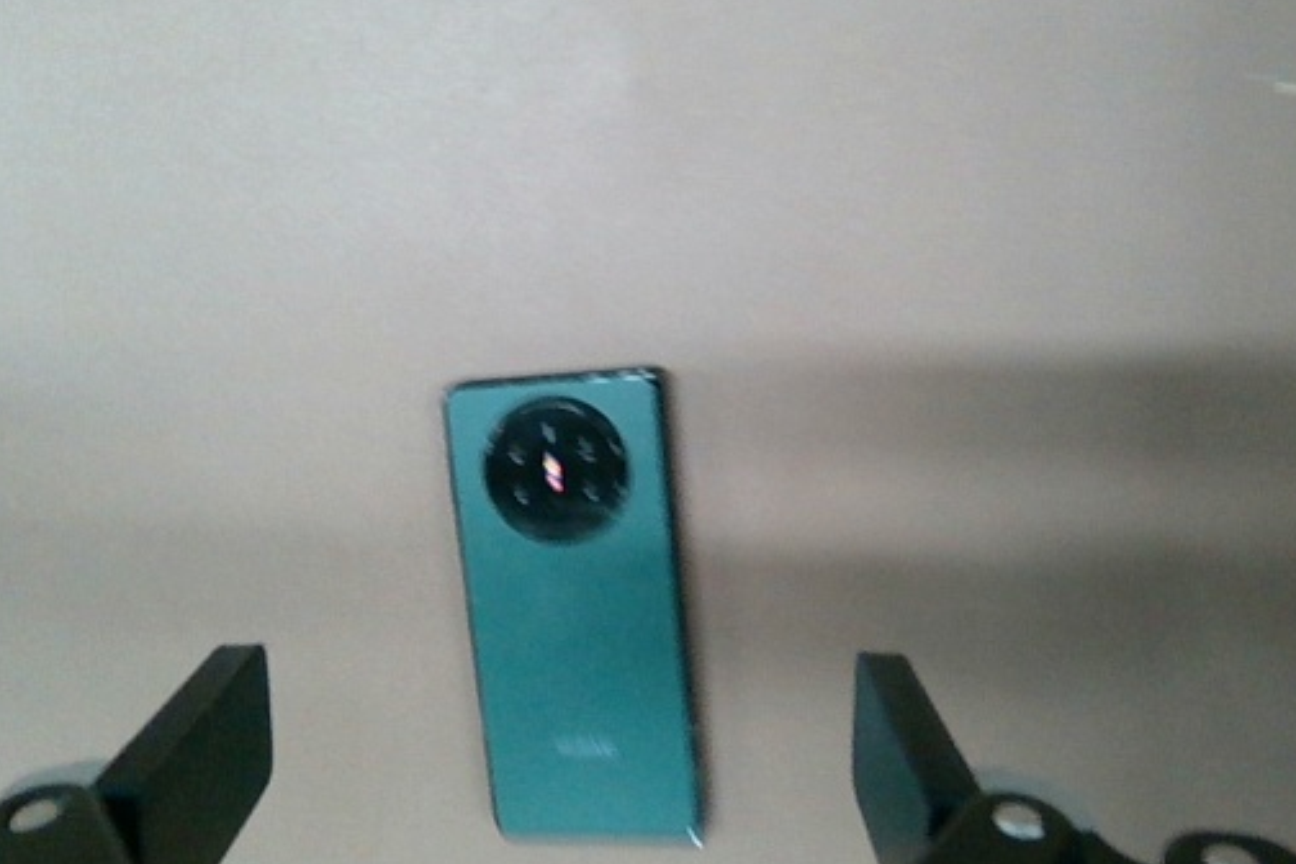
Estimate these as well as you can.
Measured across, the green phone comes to 0.071 m.
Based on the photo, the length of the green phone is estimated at 0.156 m.
